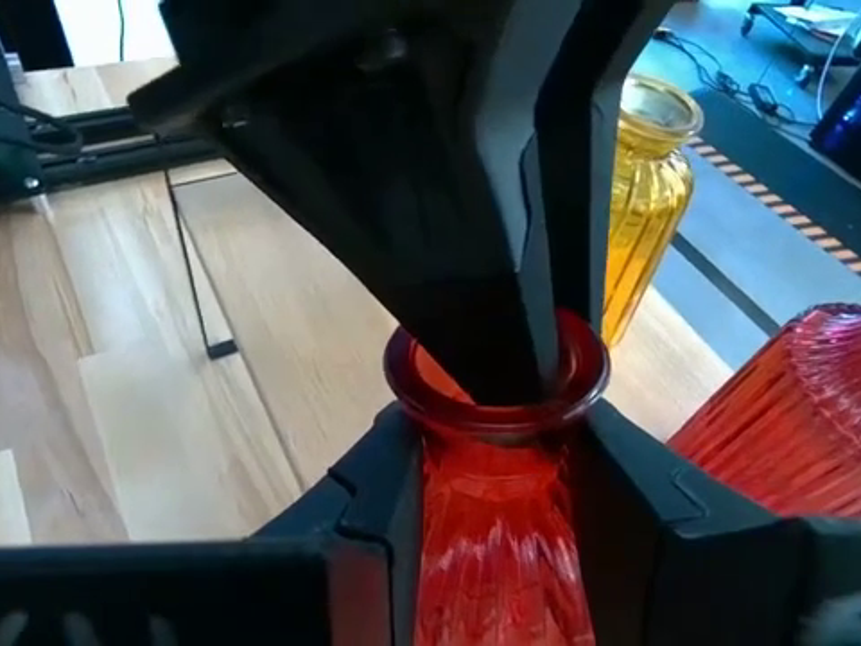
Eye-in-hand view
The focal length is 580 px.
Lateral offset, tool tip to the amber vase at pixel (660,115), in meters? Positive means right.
0.065

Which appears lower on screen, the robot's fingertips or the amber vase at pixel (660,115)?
the robot's fingertips

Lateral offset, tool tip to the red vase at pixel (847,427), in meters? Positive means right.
0.095

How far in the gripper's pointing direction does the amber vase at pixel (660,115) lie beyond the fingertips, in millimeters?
111

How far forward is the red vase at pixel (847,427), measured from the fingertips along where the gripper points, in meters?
0.034

